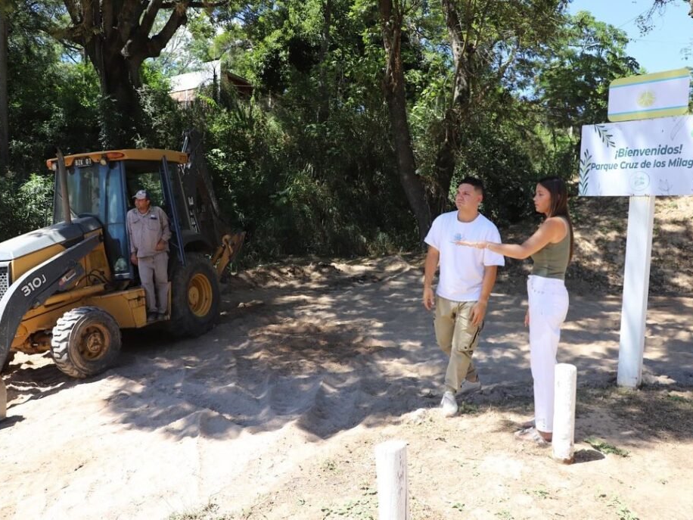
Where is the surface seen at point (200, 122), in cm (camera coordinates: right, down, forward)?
(-409, -387, 1664)

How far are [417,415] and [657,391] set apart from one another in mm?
2177

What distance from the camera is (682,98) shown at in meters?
4.73

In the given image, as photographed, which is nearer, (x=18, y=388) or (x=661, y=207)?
(x=18, y=388)

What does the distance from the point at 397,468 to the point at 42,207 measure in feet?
38.3

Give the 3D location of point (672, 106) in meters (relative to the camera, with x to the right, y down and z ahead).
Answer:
(2.66, -1.25, 4.78)

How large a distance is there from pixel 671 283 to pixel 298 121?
10.0 meters

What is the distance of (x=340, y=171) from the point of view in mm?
15495

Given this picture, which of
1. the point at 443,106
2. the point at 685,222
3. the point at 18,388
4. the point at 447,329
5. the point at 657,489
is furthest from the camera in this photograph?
the point at 443,106

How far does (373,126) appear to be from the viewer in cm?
1544

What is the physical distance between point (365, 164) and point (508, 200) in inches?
156

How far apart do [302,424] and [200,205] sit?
15.7 ft

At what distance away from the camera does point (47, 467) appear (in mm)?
4300

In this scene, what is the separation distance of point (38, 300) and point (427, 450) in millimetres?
4240

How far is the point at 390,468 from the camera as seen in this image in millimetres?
2444

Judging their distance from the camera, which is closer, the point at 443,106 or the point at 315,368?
the point at 315,368

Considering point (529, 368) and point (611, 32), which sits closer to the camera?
point (529, 368)

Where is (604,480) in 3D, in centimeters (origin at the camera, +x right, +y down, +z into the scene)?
(155, 133, 354)

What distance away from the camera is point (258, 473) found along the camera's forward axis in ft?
12.9

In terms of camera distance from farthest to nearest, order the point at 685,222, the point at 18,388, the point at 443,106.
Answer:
the point at 443,106
the point at 685,222
the point at 18,388

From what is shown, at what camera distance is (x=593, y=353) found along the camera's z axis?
662 cm

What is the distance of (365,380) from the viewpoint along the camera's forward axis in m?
6.09

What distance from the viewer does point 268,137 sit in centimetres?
1641
